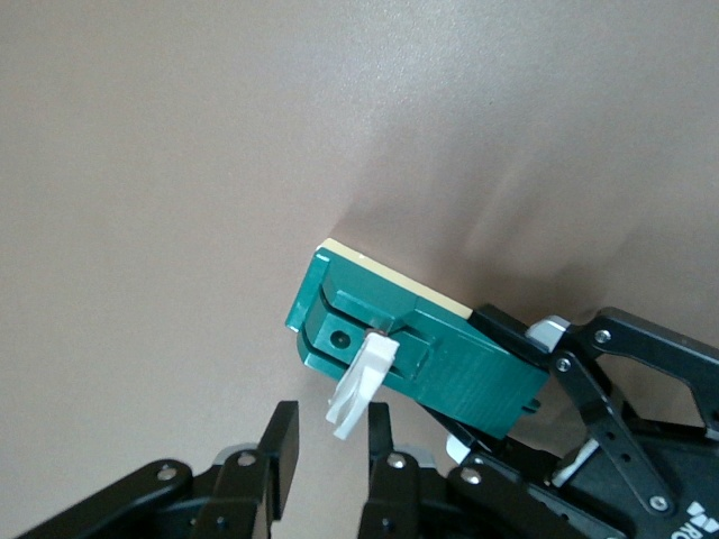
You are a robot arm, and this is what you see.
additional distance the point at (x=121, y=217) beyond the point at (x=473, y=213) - 3.9 centimeters
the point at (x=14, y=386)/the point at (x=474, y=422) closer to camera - the point at (x=474, y=422)
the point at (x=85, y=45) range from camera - 21.4 centimeters
